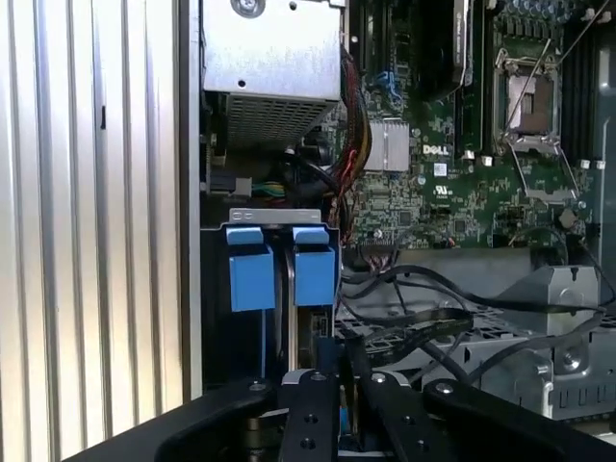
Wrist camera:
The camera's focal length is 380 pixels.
The real-world distance between the disk seen at <308, 332> and pixel <184, 376> is approximately 0.062 m.
Between pixel <584, 373> and the disk seen at <308, 332>, the one lying at greater depth is pixel <584, 373>.
Between pixel <194, 129> and pixel <507, 321>, the nearer to the camera turns out to be pixel <194, 129>.
Straight-line distance, pixel <194, 129> to pixel <584, 373>: 0.344 m.
Measured from the camera, the farther of pixel <534, 435> and pixel <328, 63> is pixel <328, 63>.
The distance from the camera to pixel <585, 376> is 0.304 m.
